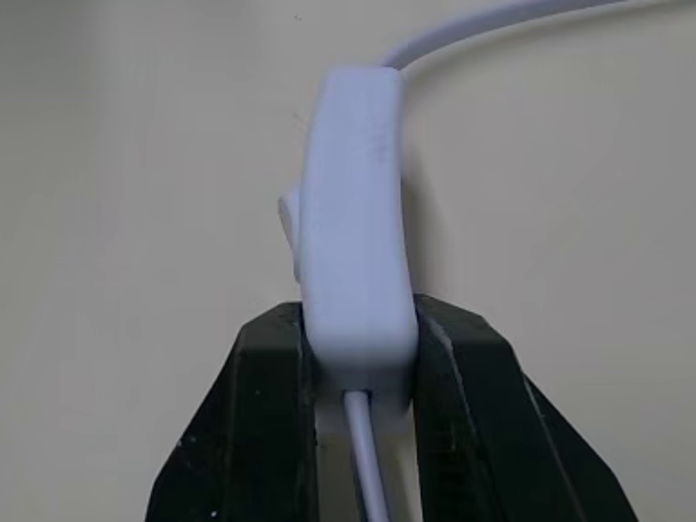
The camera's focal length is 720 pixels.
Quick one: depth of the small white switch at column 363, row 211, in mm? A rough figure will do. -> 98
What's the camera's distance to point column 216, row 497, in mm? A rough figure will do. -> 64
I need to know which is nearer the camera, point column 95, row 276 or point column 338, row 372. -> point column 338, row 372
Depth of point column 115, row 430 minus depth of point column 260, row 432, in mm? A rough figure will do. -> 47
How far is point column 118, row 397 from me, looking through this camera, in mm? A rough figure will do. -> 118
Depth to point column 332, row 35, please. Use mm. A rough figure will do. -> 165
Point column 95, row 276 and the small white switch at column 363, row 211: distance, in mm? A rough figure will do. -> 60
